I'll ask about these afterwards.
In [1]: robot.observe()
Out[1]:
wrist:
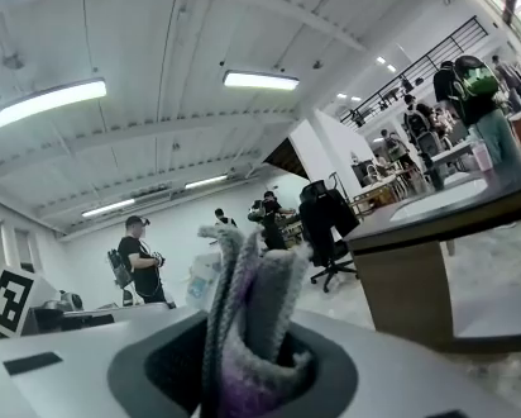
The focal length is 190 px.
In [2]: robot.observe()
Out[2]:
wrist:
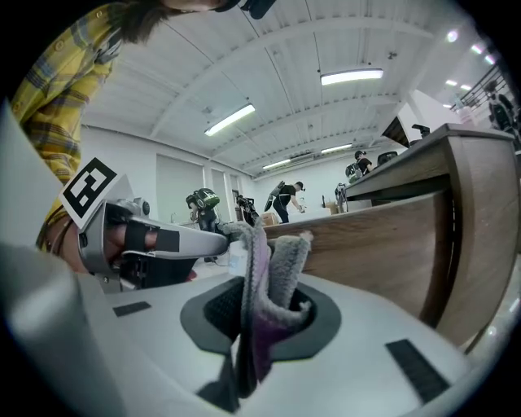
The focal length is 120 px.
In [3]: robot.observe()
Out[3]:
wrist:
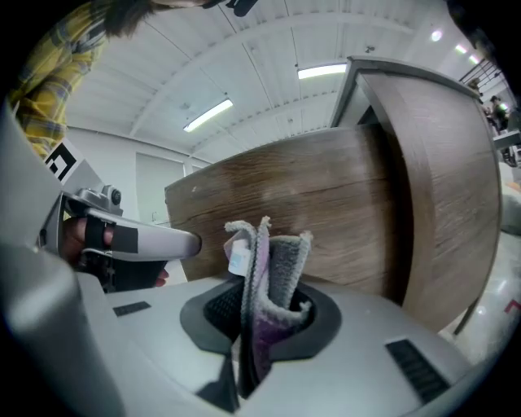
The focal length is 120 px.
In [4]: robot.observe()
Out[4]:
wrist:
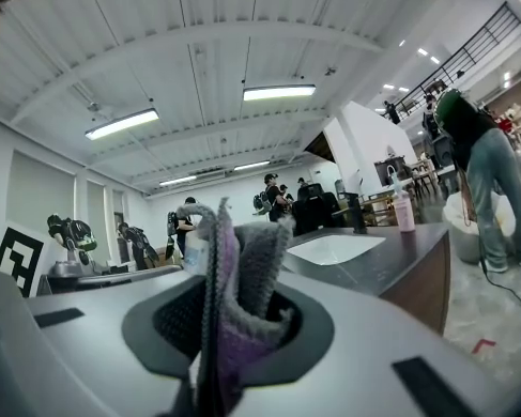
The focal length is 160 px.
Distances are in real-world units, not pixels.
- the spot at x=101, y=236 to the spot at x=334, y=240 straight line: 4.75 metres.
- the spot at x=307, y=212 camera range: 1.96 metres.
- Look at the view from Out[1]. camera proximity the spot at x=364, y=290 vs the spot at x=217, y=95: The spot at x=364, y=290.
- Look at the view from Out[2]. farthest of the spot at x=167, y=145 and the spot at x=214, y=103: The spot at x=167, y=145.
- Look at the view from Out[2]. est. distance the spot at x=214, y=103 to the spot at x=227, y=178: 3.04 metres.
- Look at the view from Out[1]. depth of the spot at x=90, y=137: 1.88 metres.
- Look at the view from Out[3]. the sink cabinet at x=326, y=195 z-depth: 0.14 metres.
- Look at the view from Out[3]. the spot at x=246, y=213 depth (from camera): 0.16 metres.
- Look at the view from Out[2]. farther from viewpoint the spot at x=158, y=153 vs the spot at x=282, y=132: The spot at x=282, y=132.
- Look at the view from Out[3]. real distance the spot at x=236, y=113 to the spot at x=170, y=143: 1.97 metres.
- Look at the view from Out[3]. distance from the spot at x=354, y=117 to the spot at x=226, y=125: 3.60 metres.
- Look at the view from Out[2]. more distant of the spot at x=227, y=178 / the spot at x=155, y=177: The spot at x=227, y=178.
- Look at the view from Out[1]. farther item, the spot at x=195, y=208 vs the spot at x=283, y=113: The spot at x=195, y=208.
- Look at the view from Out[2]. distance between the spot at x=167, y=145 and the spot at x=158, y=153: 0.36 metres.
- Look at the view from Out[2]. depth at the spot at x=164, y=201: 2.50 metres.
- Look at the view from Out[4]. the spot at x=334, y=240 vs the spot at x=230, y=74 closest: The spot at x=334, y=240.
